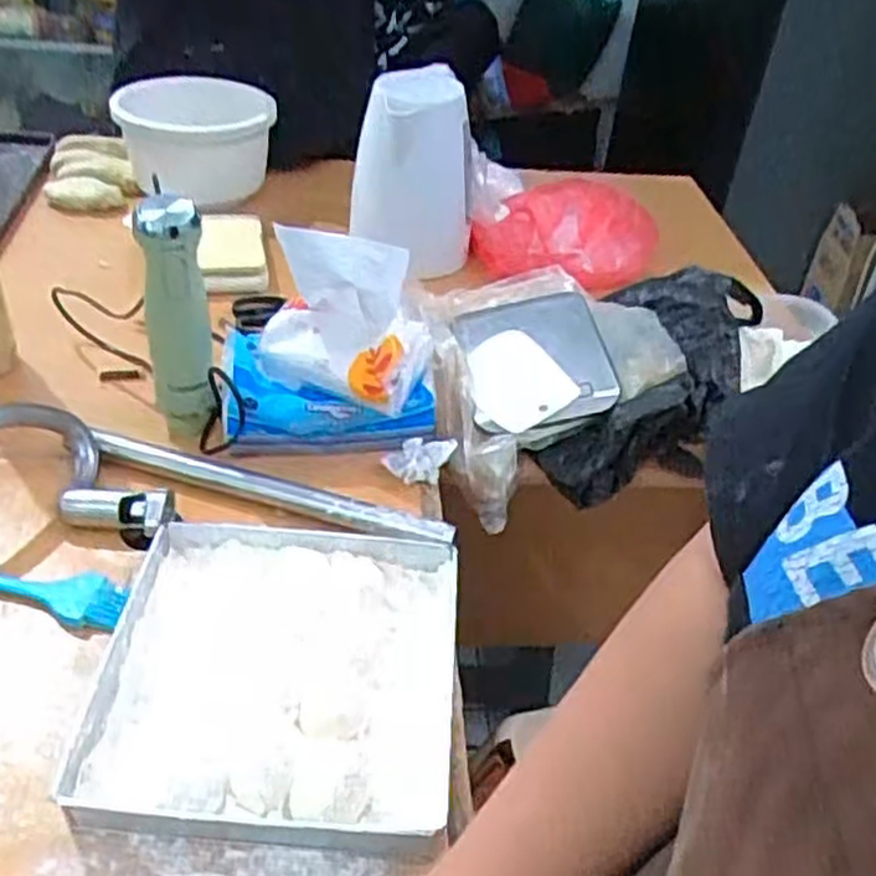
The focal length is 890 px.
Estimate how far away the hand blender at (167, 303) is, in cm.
74.7
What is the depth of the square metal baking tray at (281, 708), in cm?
60.3
